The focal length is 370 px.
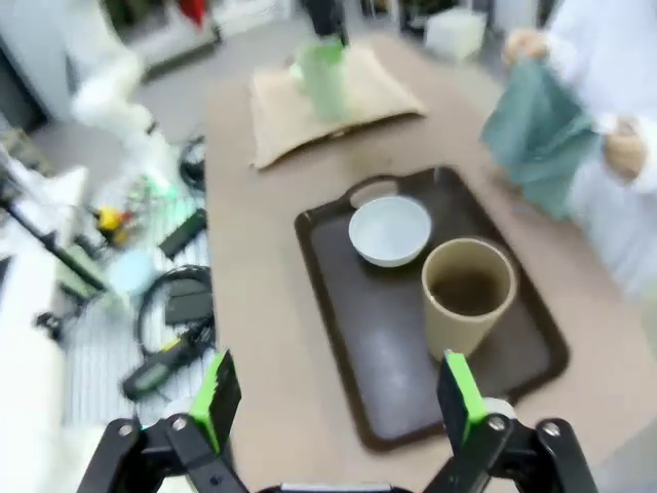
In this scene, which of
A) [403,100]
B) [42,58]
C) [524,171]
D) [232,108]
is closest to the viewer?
[524,171]

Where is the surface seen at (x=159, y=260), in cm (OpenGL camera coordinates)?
(-41.1, -0.7, -83.6)

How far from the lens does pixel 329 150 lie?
718 mm

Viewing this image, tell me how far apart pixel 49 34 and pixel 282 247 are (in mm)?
4289

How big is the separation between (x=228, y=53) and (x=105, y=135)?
1463 millimetres

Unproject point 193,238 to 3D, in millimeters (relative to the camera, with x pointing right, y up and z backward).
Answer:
(-328, 45, -855)

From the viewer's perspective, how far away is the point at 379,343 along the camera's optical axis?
1.565 feet

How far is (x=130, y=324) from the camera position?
748mm

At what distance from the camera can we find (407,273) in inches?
20.75

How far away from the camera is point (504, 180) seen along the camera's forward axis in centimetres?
59.5

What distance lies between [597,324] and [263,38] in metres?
3.894

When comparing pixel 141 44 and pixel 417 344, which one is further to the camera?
pixel 141 44

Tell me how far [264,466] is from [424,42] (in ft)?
10.203

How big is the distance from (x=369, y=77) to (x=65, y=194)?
3.364 feet

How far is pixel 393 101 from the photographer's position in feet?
2.443

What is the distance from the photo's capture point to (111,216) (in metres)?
0.867

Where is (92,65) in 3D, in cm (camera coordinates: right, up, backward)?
(-52.9, 43.0, -63.2)

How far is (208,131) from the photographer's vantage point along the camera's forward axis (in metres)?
0.855

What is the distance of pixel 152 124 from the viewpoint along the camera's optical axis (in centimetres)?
87.1

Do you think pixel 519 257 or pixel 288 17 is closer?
pixel 519 257

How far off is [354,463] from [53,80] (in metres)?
4.689

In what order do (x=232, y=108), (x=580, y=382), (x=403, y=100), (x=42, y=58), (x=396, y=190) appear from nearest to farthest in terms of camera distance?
(x=580, y=382), (x=396, y=190), (x=403, y=100), (x=232, y=108), (x=42, y=58)

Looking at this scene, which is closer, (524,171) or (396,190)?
(524,171)
